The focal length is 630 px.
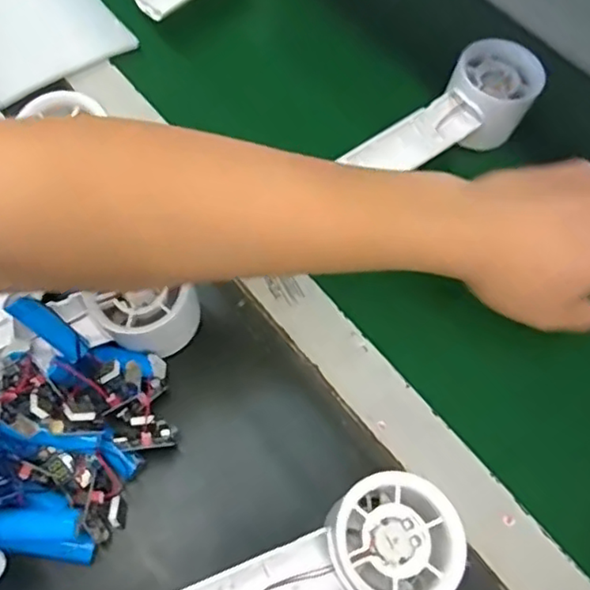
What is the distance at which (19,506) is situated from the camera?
0.945 ft

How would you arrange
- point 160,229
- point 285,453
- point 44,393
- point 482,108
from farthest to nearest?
1. point 482,108
2. point 285,453
3. point 44,393
4. point 160,229

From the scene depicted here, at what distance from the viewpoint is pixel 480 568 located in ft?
1.125

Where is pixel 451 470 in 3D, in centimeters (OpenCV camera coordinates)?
(8.5, 9.5, 36.1)

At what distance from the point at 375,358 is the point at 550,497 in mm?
163

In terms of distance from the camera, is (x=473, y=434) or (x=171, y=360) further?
(x=473, y=434)

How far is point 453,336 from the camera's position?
463 millimetres

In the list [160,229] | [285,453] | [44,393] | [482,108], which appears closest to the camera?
[160,229]

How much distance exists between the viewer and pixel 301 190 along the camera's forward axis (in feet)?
0.872

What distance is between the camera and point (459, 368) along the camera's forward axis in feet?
1.528

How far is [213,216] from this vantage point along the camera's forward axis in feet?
0.825

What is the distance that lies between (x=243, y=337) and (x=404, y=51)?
0.428m

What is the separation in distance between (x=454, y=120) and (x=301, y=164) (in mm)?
206

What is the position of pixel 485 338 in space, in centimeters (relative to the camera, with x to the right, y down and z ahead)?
(13.3, 3.0, 45.9)

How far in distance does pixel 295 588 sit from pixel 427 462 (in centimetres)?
10.2

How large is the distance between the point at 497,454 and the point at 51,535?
30.2cm

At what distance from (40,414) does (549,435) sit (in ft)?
1.088

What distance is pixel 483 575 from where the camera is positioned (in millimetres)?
342

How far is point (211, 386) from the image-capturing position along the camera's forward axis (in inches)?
14.52

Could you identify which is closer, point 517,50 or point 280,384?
point 280,384

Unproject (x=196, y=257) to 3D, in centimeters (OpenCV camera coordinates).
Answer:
(-4.1, -1.6, 25.6)

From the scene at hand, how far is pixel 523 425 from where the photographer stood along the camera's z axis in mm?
454

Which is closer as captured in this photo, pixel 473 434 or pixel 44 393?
pixel 44 393
